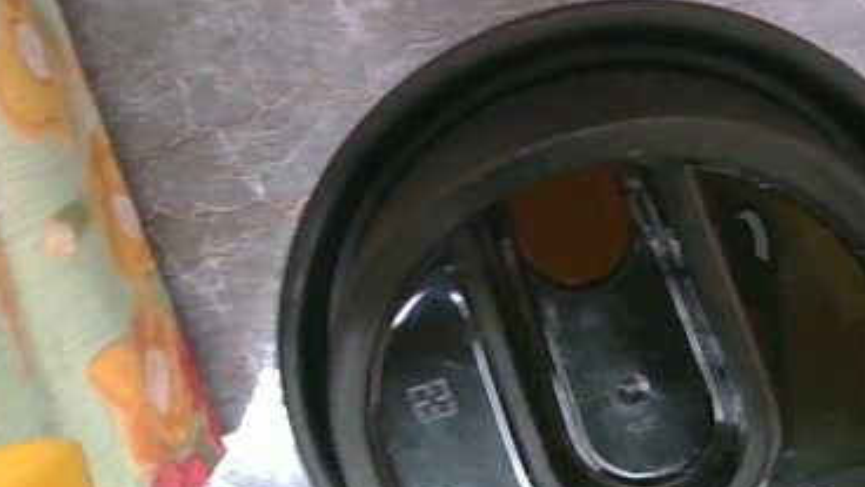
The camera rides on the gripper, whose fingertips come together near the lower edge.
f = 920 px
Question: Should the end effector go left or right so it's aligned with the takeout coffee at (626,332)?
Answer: Right.

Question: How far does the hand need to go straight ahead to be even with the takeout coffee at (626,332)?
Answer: 0.7 inches.

